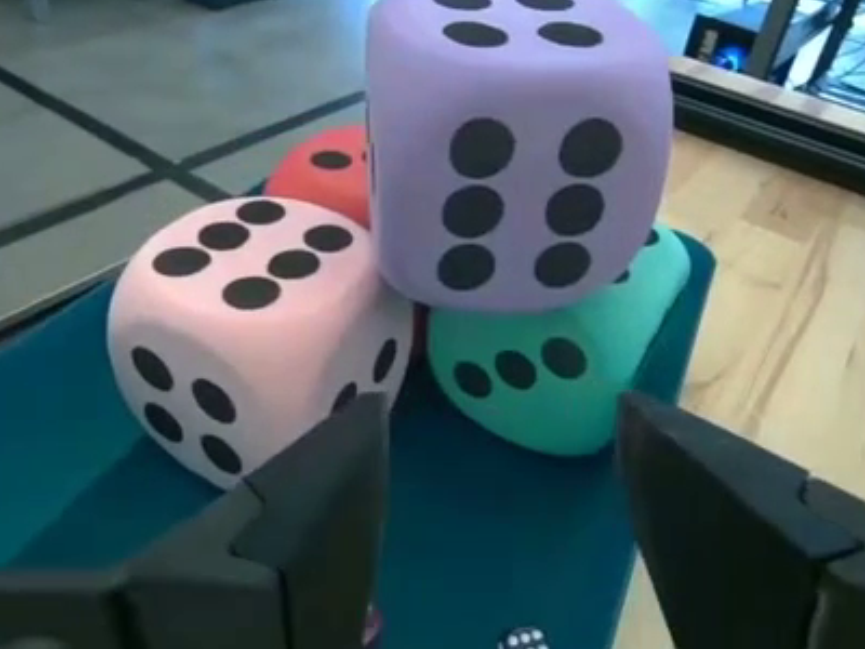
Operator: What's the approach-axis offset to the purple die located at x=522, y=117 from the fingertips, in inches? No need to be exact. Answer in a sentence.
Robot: Along where the gripper points, the separation between its tips and the purple die located at x=522, y=117 is 3 in.
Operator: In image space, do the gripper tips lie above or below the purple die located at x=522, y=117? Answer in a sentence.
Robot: In the image, the gripper tips are below the purple die located at x=522, y=117.
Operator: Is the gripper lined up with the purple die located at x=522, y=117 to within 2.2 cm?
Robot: no
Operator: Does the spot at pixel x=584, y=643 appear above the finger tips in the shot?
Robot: No.
